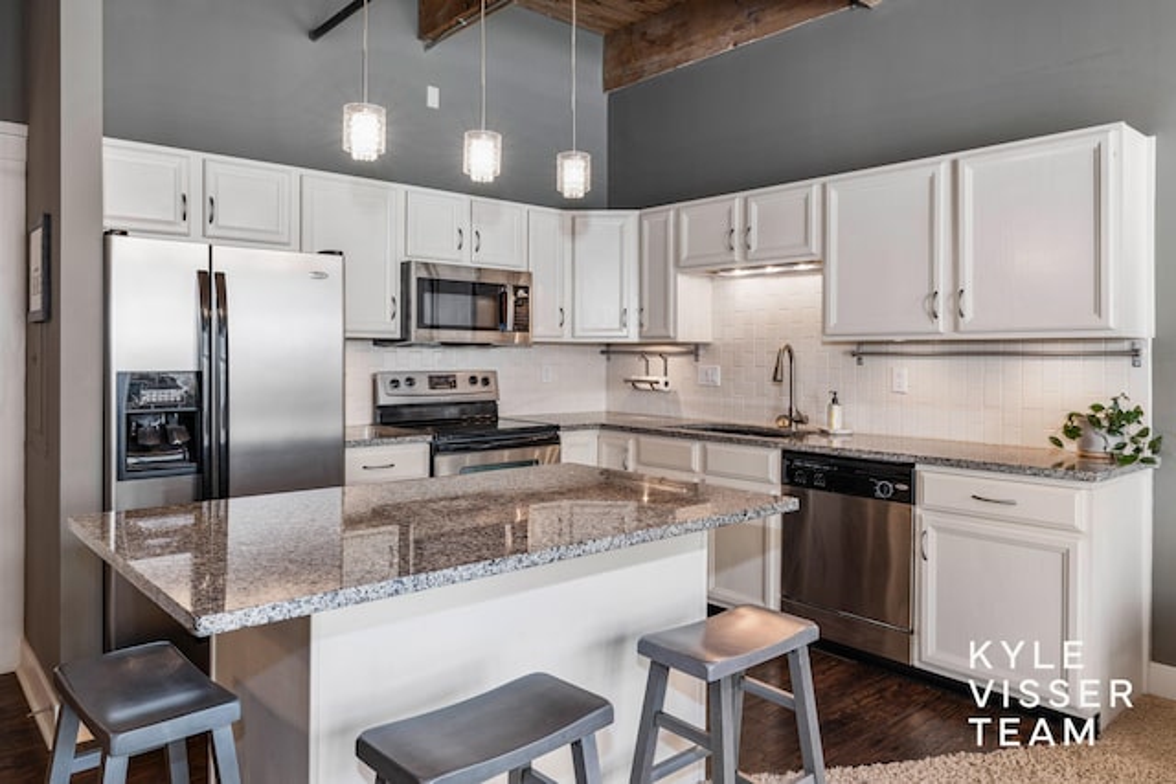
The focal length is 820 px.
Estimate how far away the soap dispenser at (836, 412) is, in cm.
398.4
